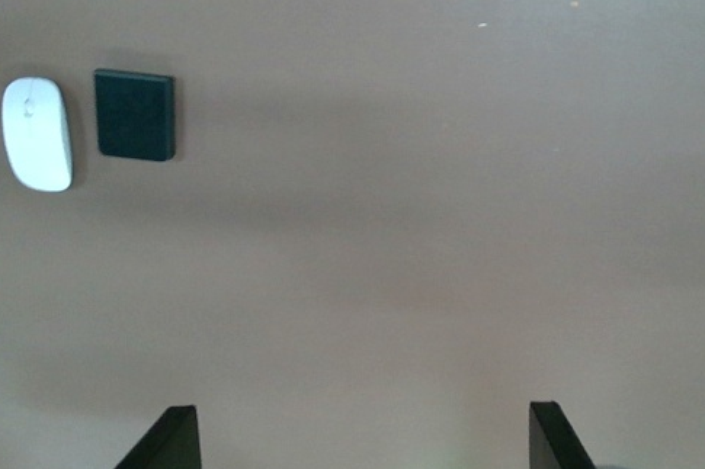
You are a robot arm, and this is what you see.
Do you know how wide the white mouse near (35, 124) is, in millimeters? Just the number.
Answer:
61
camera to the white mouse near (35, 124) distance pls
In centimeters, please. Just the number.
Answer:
52.9
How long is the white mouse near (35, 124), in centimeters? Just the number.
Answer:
11.3
